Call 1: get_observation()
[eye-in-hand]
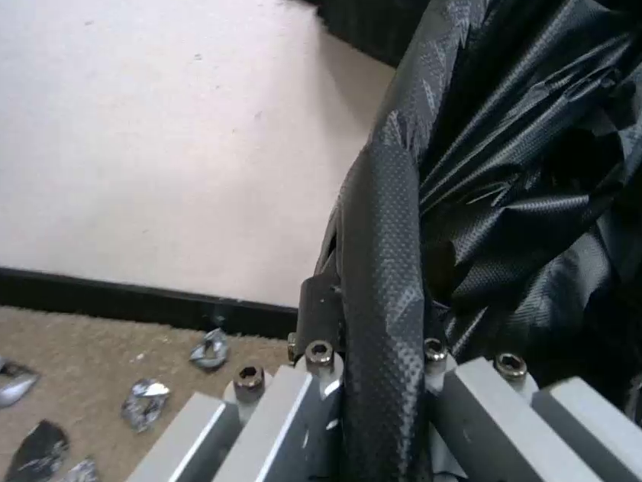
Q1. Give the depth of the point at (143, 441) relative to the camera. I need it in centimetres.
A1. About 47.8 centimeters.

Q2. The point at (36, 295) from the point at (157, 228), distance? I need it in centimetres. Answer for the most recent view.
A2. About 18.5 centimeters.

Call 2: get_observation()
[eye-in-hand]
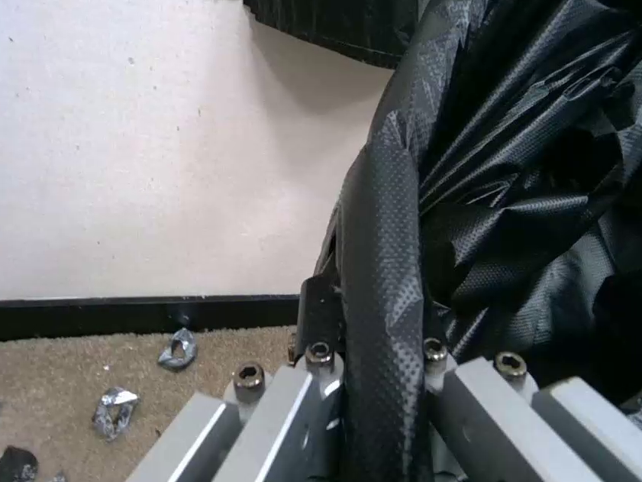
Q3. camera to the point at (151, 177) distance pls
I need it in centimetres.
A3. About 49.2 centimeters.

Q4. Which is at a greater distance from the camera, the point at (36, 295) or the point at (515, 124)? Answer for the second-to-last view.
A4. The point at (36, 295).

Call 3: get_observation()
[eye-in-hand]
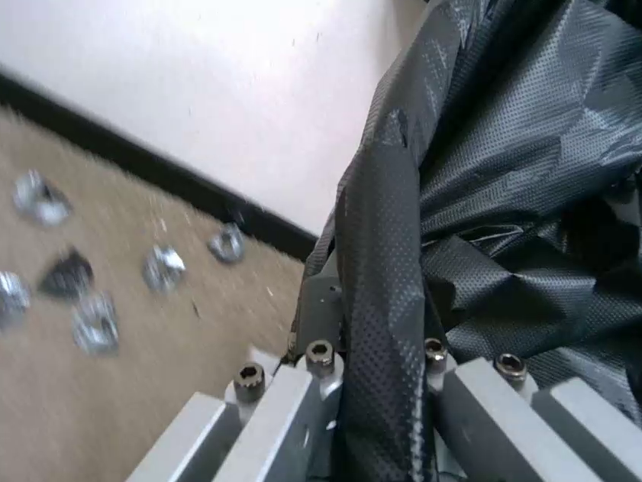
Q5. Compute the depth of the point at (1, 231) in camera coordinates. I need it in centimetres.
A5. About 47.9 centimeters.

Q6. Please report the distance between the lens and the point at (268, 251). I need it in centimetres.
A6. About 65.7 centimeters.

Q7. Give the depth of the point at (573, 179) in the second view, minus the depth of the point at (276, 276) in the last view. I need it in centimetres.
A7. -46.4 centimeters.

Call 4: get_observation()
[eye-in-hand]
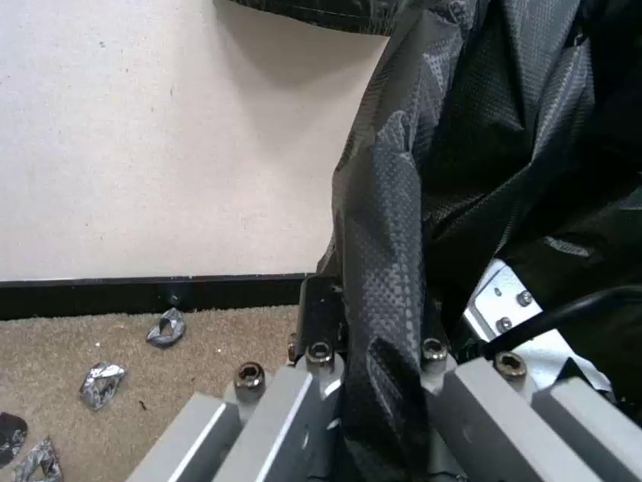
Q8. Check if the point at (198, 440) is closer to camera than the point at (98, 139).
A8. Yes.

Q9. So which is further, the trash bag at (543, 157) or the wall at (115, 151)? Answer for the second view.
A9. The wall.

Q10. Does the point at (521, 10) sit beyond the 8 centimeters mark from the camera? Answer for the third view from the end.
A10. Yes.

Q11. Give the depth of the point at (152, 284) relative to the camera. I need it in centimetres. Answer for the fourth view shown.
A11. About 61.3 centimeters.

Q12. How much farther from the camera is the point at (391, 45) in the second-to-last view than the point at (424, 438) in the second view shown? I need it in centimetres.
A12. 37.3 centimeters.

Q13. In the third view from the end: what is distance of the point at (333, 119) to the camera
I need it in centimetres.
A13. About 52.6 centimeters.

